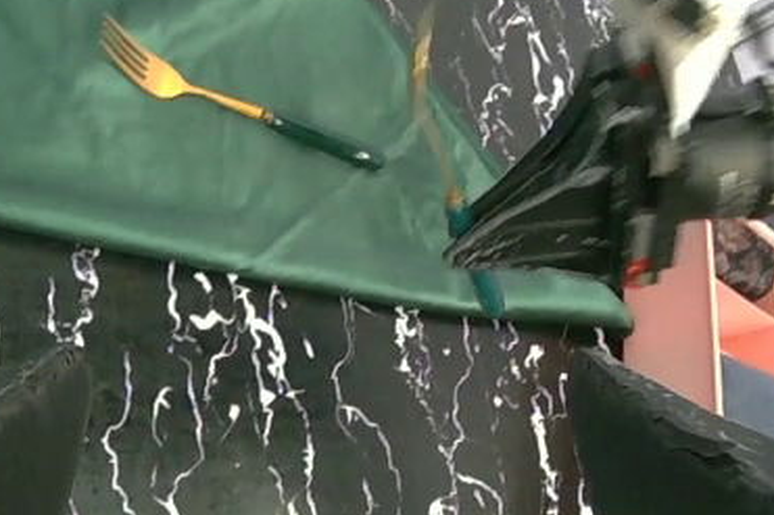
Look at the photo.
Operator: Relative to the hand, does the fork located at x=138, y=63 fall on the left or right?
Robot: Left for the fork located at x=138, y=63.
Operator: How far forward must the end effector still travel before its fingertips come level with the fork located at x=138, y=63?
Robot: About 0.279 m.
